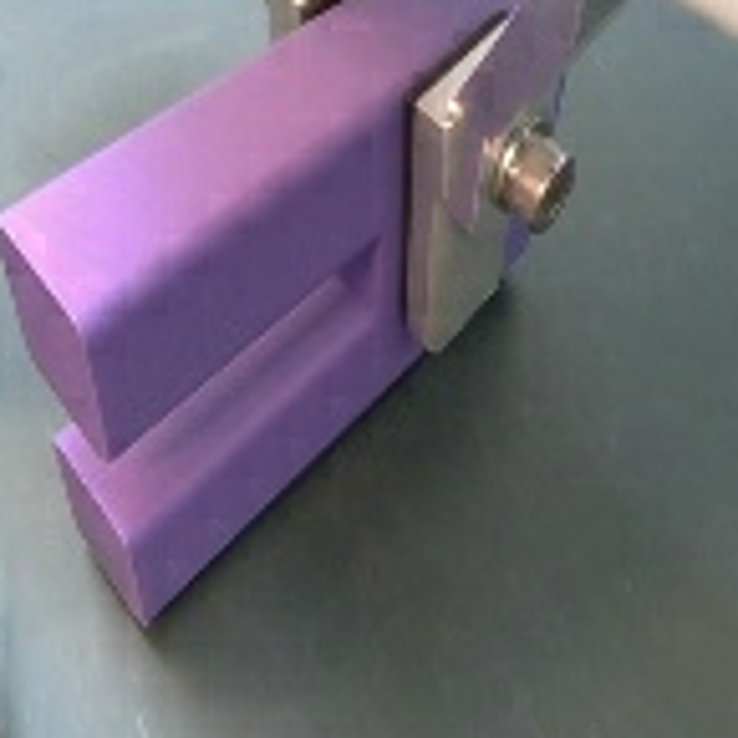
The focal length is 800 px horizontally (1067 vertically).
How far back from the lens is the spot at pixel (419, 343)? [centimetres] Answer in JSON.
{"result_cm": 15.8}
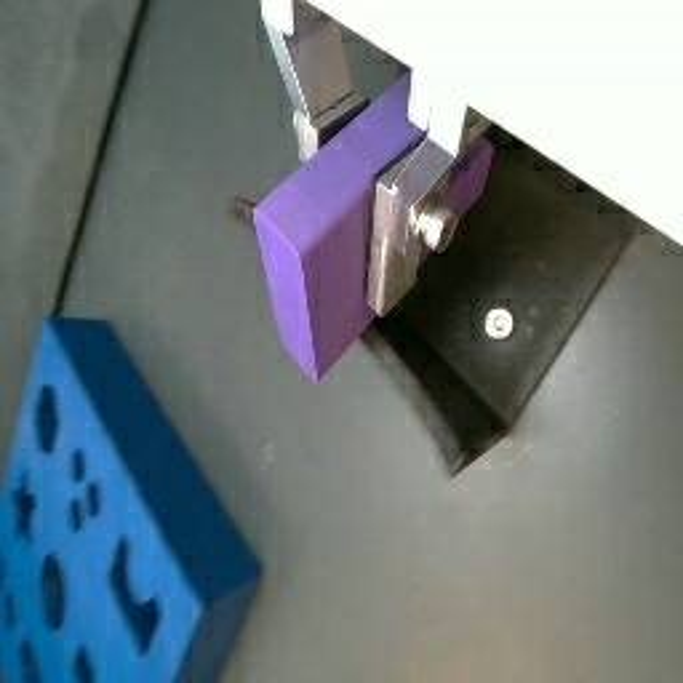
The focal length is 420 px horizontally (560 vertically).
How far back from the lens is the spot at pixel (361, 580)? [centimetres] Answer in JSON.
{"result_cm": 22.4}
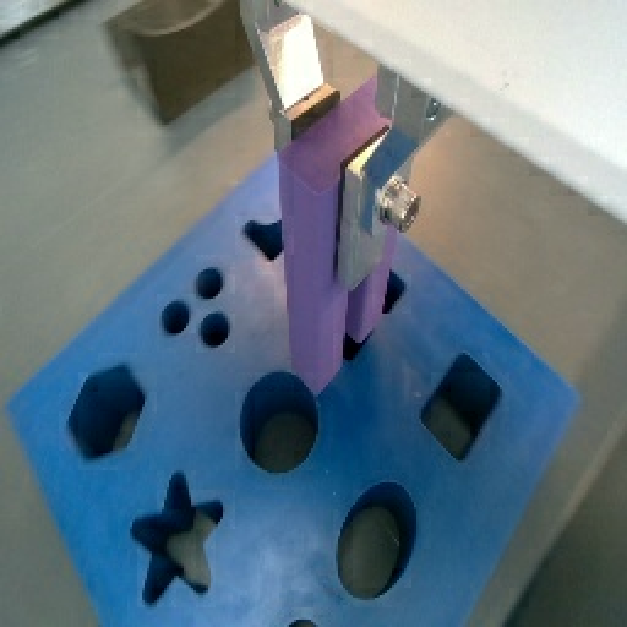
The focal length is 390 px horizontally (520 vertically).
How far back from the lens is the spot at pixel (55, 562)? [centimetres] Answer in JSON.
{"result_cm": 23.0}
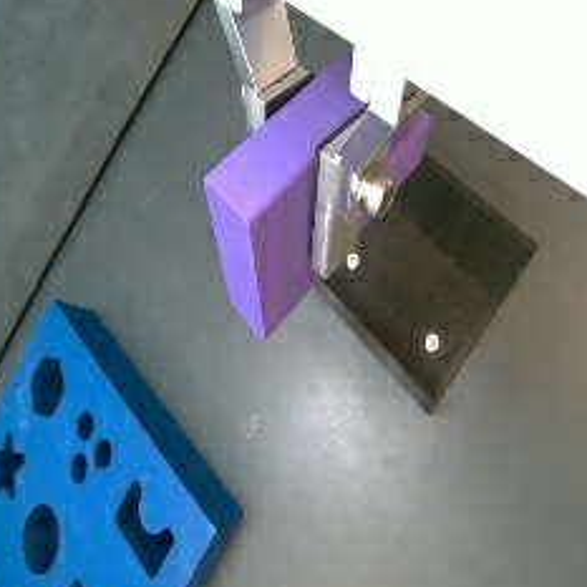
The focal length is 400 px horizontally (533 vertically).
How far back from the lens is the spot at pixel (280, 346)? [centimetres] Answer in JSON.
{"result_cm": 33.6}
